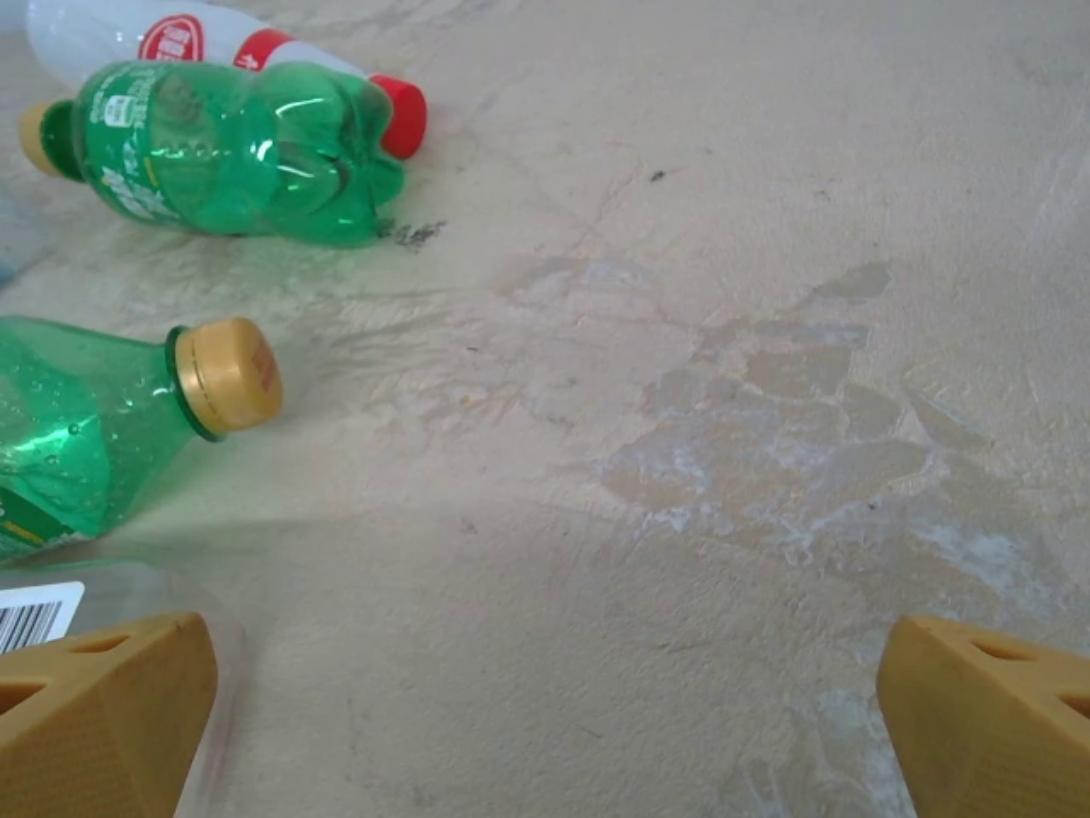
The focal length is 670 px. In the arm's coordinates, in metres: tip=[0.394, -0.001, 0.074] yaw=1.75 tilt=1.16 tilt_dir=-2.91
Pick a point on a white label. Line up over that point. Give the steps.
White label: at (36, 614)
Spot straight below the gripper: (583, 748)
Error right in the image: about -0.105 m
Error up in the image: about 0.017 m
Image right, in the arm's axes = (cos(yaw), sin(yaw)) = (cos(1.75), sin(1.75)) = (-0.178, 0.984)
Image up, in the arm's axes = (-sin(yaw), cos(yaw)) = (-0.984, -0.178)
Move = error right * image right + error up * image up = -0.105 * (-0.178, 0.984) + 0.017 * (-0.984, -0.178) = (0.002, -0.106) m
New position = tip + move = (0.394, -0.001) + (0.002, -0.106) = (0.396, -0.107) m
Length of the move = sqrt(0.002^2 + (-0.106)^2) = 0.106 m
Lined up already (within 0.02 m)? 0.106 >= 0.02, so no
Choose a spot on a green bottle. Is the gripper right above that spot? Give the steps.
Green bottle: at (201, 145)
Spot straight below the gripper: (583, 748)
Error right in the image: about -0.119 m
Error up in the image: about 0.177 m
Image right, in the arm's axes = (cos(yaw), sin(yaw)) = (cos(1.75), sin(1.75)) = (-0.178, 0.984)
Image up, in the arm's axes = (-sin(yaw), cos(yaw)) = (-0.984, -0.178)
Move = error right * image right + error up * image up = -0.119 * (-0.178, 0.984) + 0.177 * (-0.984, -0.178) = (-0.153, -0.149) m
New position = tip + move = (0.394, -0.001) + (-0.153, -0.149) = (0.241, -0.150) m
Length of the move = sqrt((-0.153)^2 + (-0.149)^2) = 0.214 m
Lined up (within 0.02 m)? 0.214 >= 0.02, so no
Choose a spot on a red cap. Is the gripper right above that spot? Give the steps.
Red cap: at (402, 137)
Spot straight below the gripper: (583, 748)
Error right in the image: about -0.066 m
Error up in the image: about 0.230 m
Image right, in the arm's axes = (cos(yaw), sin(yaw)) = (cos(1.75), sin(1.75)) = (-0.178, 0.984)
Image up, in the arm's axes = (-sin(yaw), cos(yaw)) = (-0.984, -0.178)
Move = error right * image right + error up * image up = -0.066 * (-0.178, 0.984) + 0.230 * (-0.984, -0.178) = (-0.215, -0.106) m
New position = tip + move = (0.394, -0.001) + (-0.215, -0.106) = (0.179, -0.107) m
Length of the move = sqrt((-0.215)^2 + (-0.106)^2) = 0.240 m
Lined up (within 0.02 m)? 0.240 >= 0.02, so no
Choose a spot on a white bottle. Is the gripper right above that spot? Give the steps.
White bottle: at (77, 34)
Spot straight below the gripper: (583, 748)
Error right in the image: about -0.221 m
Error up in the image: about 0.294 m
Image right, in the arm's axes = (cos(yaw), sin(yaw)) = (cos(1.75), sin(1.75)) = (-0.178, 0.984)
Image up, in the arm's axes = (-sin(yaw), cos(yaw)) = (-0.984, -0.178)
Move = error right * image right + error up * image up = -0.221 * (-0.178, 0.984) + 0.294 * (-0.984, -0.178) = (-0.250, -0.270) m
New position = tip + move = (0.394, -0.001) + (-0.250, -0.270) = (0.144, -0.271) m
Length of the move = sqrt((-0.250)^2 + (-0.270)^2) = 0.368 m
Lined up (within 0.02 m)? 0.368 >= 0.02, so no
